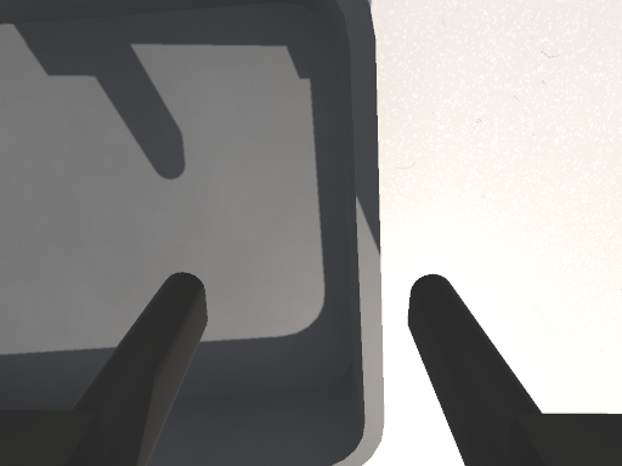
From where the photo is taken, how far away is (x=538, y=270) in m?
0.196

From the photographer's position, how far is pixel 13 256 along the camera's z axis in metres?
0.190

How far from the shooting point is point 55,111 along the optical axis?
6.72 inches

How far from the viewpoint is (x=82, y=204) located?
0.600ft

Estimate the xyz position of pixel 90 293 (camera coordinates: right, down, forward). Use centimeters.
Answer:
(-10.5, 2.9, 19.6)

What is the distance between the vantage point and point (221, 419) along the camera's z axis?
197mm

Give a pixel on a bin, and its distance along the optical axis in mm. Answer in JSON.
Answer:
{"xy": [204, 192], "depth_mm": 181}

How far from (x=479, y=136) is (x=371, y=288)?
0.087 metres

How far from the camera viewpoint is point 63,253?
0.190 m

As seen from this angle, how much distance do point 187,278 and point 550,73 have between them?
163 mm

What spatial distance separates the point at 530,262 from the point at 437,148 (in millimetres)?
72

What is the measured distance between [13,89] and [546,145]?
0.223m

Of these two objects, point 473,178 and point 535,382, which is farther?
point 535,382

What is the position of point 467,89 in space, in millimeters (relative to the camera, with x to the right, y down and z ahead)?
(65, -60, 171)

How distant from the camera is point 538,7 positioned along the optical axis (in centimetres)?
16.2

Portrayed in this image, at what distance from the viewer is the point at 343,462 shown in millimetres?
166

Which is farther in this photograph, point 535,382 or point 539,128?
point 535,382

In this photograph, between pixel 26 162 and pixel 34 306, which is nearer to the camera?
pixel 26 162
